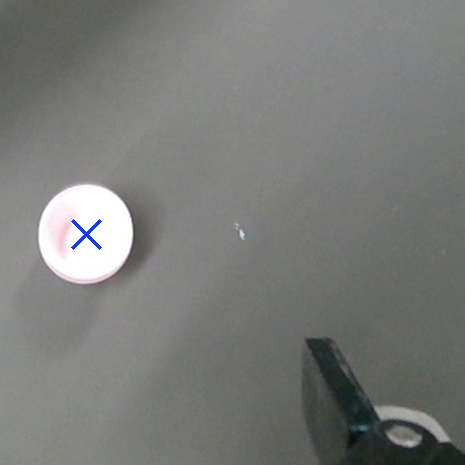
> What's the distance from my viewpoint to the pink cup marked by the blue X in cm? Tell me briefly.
Around 51.0cm.
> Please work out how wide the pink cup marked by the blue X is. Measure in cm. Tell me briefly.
About 7.7cm, judging by the image.
